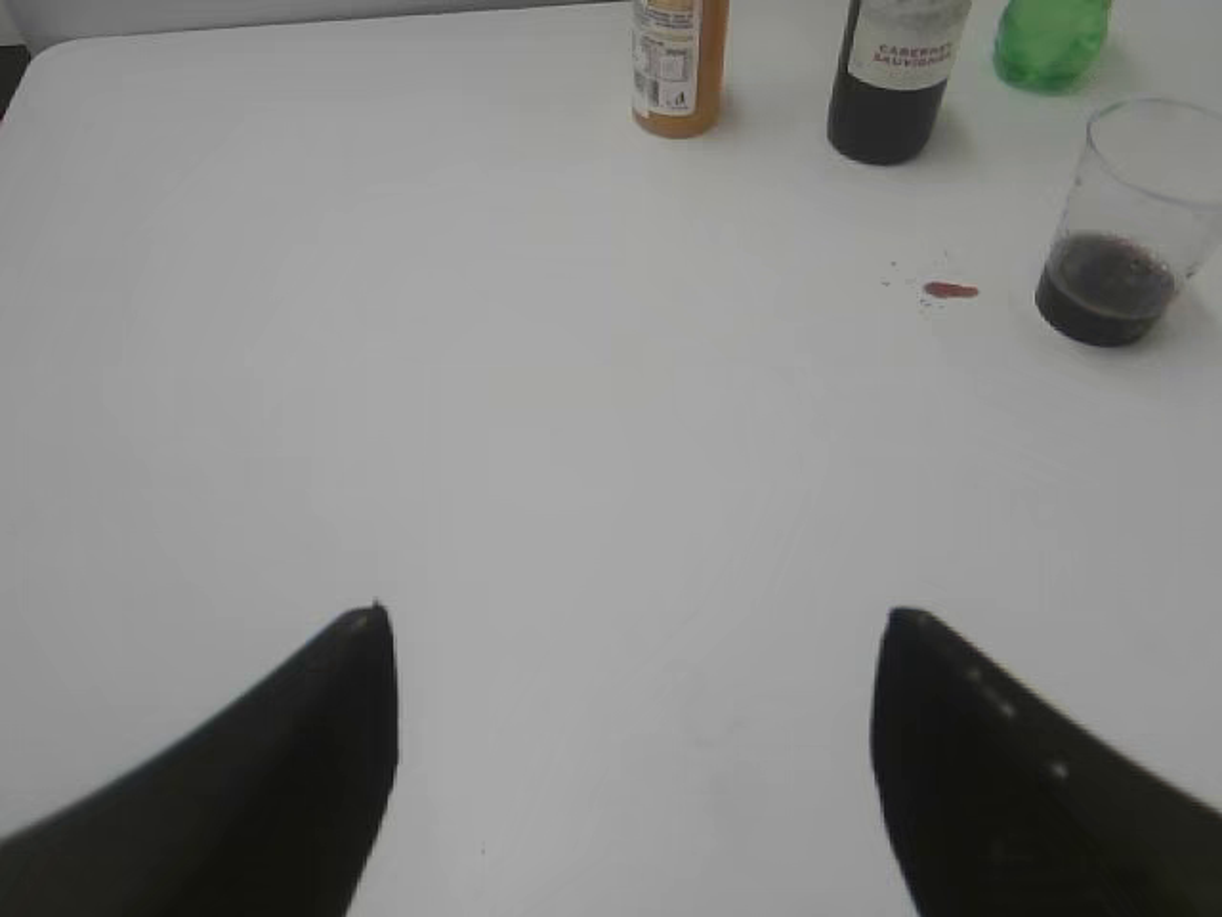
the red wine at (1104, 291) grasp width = 5.2 cm
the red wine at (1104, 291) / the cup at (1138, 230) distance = 3.4 cm
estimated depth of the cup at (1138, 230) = 37.6 cm
